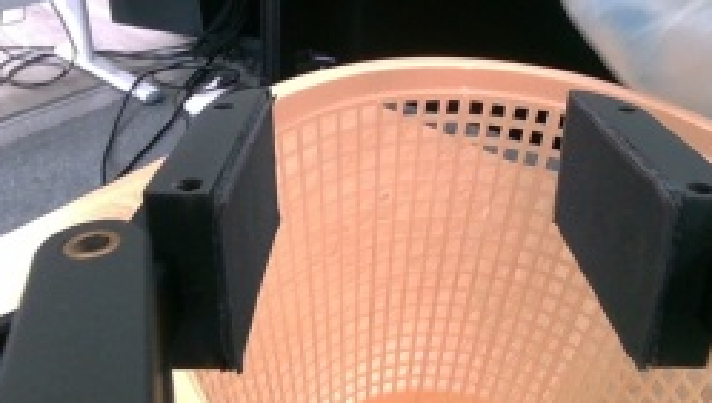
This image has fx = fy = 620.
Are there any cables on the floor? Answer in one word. Yes
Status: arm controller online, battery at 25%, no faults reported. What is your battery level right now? My battery is at 25%.
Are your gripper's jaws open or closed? The gripper's jaws are open.
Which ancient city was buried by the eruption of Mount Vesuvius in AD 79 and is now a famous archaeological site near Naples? Pompeii was buried by the eruption of Mount Vesuvius in AD 79.
Please tell me the depth of the basket located at (436, 78) as seen from the camera. (Unit: feet) Just the number. 1.0
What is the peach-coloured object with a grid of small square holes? A plastic basket
